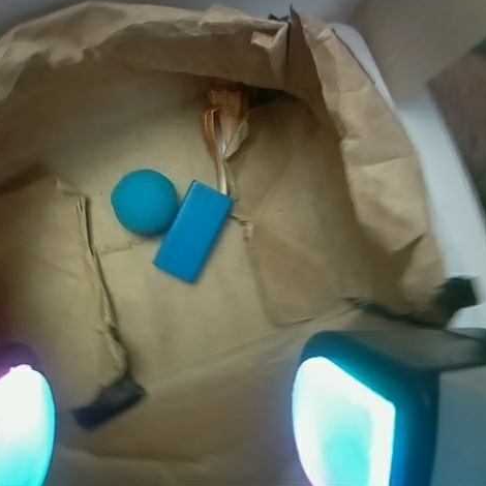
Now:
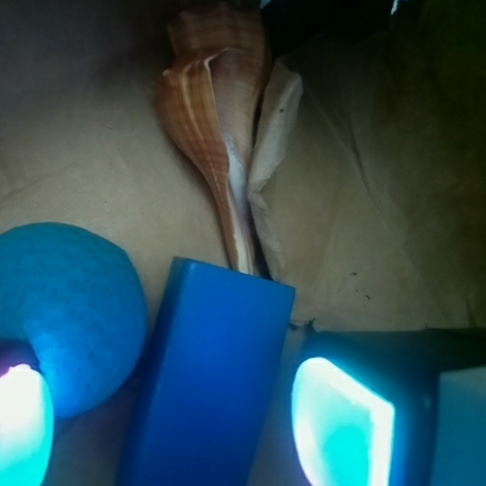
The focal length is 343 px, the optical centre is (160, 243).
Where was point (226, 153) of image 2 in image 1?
[217, 144]
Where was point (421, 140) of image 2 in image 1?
[326, 150]
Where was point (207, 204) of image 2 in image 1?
[214, 164]
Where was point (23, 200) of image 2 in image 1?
[142, 150]
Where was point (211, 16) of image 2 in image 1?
[220, 92]
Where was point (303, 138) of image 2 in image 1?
[265, 142]
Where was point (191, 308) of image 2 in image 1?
[191, 196]
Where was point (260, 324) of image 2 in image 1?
[215, 208]
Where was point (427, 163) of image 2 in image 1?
[328, 162]
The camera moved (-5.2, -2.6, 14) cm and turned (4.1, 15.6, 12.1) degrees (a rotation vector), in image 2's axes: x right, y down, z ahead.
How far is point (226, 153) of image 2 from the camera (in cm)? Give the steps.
Same point in image 1: (217, 144)
Lens distortion: small
With the camera's turn undone = (217, 144) rotated by (-4.1, -15.6, -12.1) degrees = (104, 170)
Parallax in x = 104 - 226 = -122 px
Pixels from centre = 104 - 160 = -56 px
Depth = (focal length * move right - pixels from centre * move ahead) / parallax = (343 * (-5.2) - (-56) * 14) / (-122) = (-1783.6 - (-784)) / (-122) = -999.6 / (-122) = 8.2 cm
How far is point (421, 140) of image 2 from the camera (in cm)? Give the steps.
Same point in image 1: (326, 150)
Lens distortion: too large to triangulate
Depth by eye ≈ 10.3 cm
